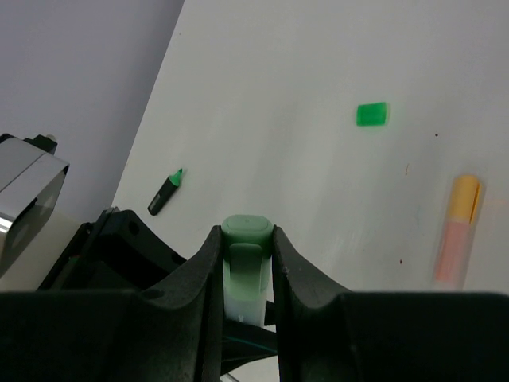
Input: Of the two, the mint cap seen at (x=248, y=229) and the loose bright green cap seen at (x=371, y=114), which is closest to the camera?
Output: mint cap
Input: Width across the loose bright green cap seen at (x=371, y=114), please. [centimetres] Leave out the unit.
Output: 4
